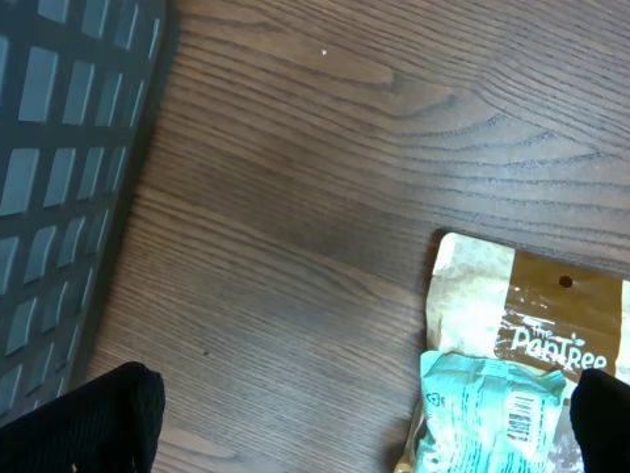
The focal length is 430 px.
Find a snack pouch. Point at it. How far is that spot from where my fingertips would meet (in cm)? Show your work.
Where the fingertips would meet: pixel (357, 388), depth ≈ 9.5 cm
Snack pouch: pixel (492, 405), depth ≈ 23.5 cm
Forward = object depth - fingertip depth = 23.5 - 9.5 = 14.0 cm
Right of the fingertips ≈ 7.4 cm
Down from the fingertips ≈ 5.9 cm
Straight-line distance = sqrt(forward^2 + right^2 + down^2) = sqrt(14.0^2 + 7.4^2 + 5.9^2) = 16.9 cm
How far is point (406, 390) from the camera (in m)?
0.290
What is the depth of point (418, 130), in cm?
26.1
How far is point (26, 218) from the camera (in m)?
0.174
